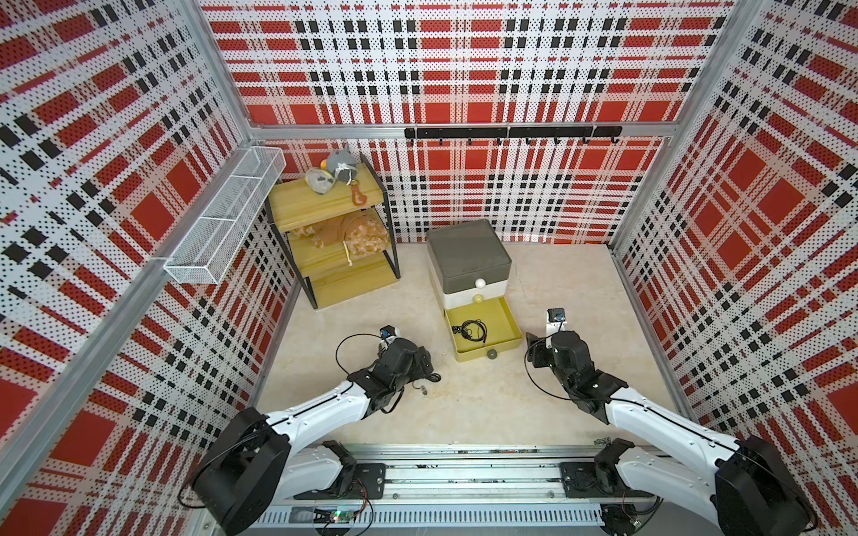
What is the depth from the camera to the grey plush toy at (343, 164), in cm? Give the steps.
Opposite edges: (334, 150), (352, 178)
True span ≈ 9.0 cm
Apparent span = √((352 - 334)² + (178 - 150)²) = 33 px
Focal length ≈ 330 px
Depth = focal length · true span / apparent span = 330 · 9.0 / 33 = 90.0 cm
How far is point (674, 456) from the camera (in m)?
0.498
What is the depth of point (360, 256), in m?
0.960
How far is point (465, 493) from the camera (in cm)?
74.3
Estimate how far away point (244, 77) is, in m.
0.819
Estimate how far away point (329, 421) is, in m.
0.524
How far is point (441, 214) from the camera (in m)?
1.198
